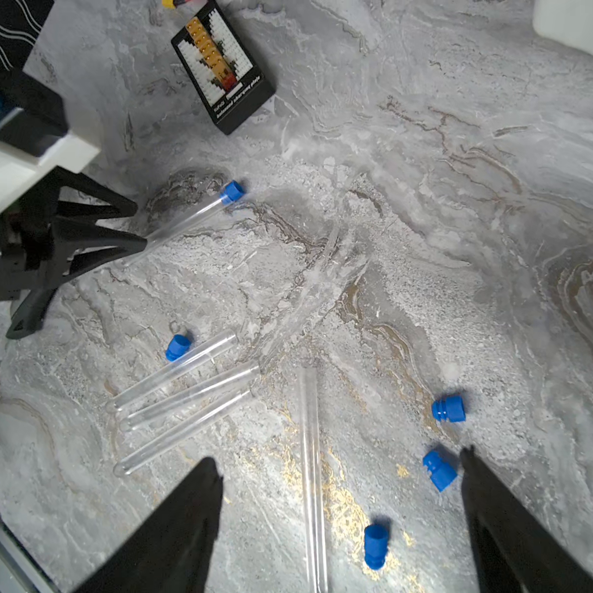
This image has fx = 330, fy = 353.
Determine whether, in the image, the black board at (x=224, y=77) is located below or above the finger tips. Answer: The black board at (x=224, y=77) appears above the finger tips in the image.
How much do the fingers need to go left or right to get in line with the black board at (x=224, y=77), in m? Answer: Probably 0.124 metres left.
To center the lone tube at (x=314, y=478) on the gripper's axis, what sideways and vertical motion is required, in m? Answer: Move the gripper 0.025 metres left and 0.142 metres down.
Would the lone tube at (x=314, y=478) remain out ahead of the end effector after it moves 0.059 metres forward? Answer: yes
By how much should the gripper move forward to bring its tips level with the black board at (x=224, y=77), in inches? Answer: Something like 12.7 inches.
